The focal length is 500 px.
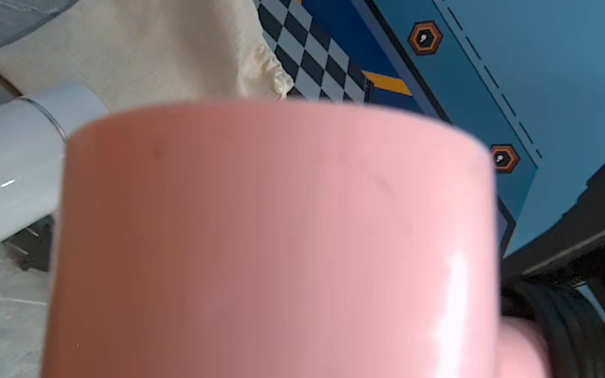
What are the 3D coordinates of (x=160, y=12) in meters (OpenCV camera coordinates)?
(-0.132, -0.151, 0.462)

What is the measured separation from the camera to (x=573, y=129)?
0.700m

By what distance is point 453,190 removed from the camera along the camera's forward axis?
6.7cm

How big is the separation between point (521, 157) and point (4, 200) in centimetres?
67.6

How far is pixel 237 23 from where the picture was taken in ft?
1.505

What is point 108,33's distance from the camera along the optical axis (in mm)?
434

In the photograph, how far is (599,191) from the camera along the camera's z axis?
0.152 m

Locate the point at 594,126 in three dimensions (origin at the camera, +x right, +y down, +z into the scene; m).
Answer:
(0.380, -0.075, 0.688)

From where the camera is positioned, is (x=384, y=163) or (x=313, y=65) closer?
(x=384, y=163)

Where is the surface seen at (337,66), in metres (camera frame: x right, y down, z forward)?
(0.041, -0.142, 0.643)

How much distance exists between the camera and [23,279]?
299mm

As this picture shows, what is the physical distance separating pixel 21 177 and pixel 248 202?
0.255 meters

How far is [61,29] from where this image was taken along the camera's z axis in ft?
1.292

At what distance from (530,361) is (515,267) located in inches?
1.35

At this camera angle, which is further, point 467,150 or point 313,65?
point 313,65

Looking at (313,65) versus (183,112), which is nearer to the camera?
(183,112)

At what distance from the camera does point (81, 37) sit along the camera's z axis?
1.336 feet

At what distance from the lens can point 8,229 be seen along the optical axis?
0.875ft

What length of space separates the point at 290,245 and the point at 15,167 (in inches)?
10.13

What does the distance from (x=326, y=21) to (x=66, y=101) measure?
1.748ft

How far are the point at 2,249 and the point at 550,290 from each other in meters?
0.301
